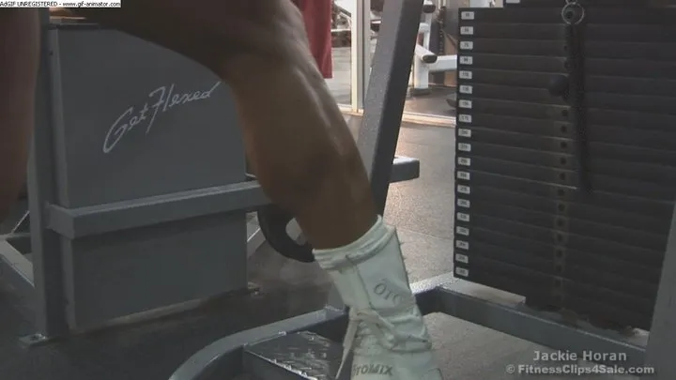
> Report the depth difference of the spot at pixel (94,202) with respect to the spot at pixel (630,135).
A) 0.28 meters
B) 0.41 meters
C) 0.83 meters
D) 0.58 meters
B
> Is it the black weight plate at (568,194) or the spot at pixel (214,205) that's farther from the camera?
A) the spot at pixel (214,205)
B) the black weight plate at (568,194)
A
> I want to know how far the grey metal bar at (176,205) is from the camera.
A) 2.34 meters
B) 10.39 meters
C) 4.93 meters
A
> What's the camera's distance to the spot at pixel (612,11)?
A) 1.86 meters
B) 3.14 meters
A
